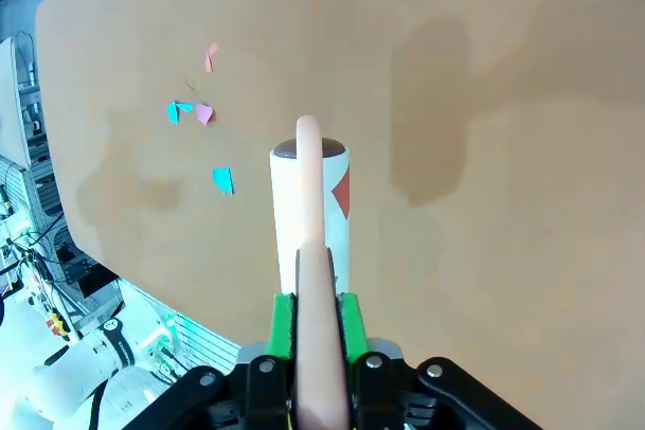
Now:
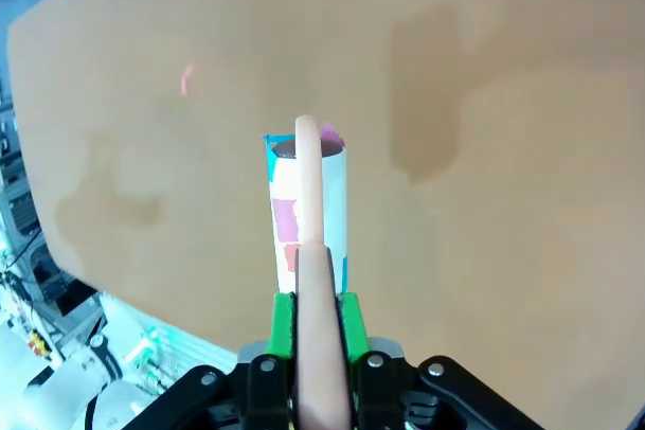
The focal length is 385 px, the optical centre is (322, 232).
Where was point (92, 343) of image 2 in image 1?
[106, 327]
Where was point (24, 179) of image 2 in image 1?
[49, 158]
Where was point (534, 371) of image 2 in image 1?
[560, 395]
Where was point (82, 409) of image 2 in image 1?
[89, 392]
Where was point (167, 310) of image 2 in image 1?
[182, 300]
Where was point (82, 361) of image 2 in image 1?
[93, 344]
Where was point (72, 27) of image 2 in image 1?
[98, 5]
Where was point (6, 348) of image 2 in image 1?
[25, 326]
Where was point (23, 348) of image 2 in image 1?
[42, 327]
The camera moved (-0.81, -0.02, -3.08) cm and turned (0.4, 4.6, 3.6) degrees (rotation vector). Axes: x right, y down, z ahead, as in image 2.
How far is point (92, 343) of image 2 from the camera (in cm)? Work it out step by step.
In image 1: (106, 327)
Lens distortion: too large to triangulate
Depth by eye: about 77.3 cm
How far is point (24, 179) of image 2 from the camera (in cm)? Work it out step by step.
In image 1: (49, 158)
Lens distortion: too large to triangulate
Depth by eye: about 134.8 cm
